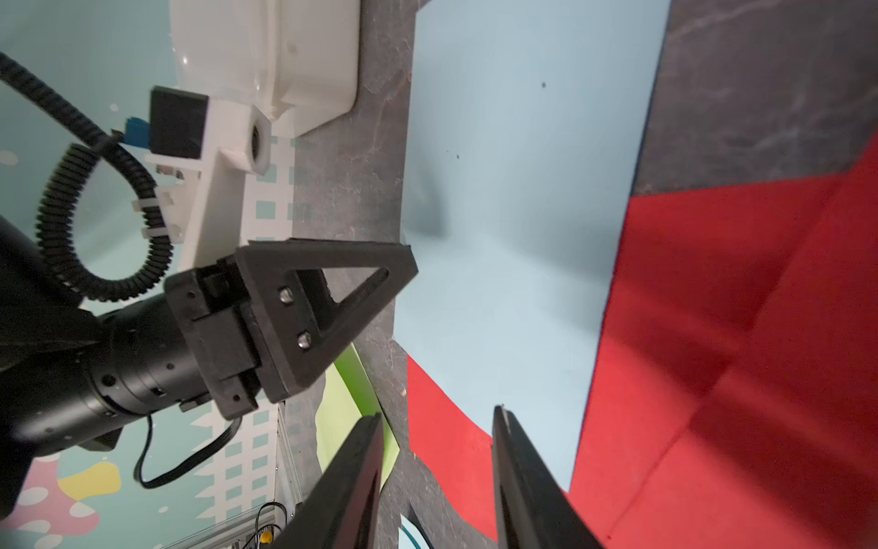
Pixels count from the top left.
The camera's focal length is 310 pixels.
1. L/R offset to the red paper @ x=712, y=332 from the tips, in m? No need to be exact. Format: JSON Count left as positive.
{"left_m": -0.08}
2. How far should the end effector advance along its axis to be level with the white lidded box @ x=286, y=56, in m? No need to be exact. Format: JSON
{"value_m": 0.21}
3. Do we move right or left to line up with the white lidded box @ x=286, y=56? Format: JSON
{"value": "left"}
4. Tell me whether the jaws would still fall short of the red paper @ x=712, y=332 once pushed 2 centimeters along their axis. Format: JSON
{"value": false}
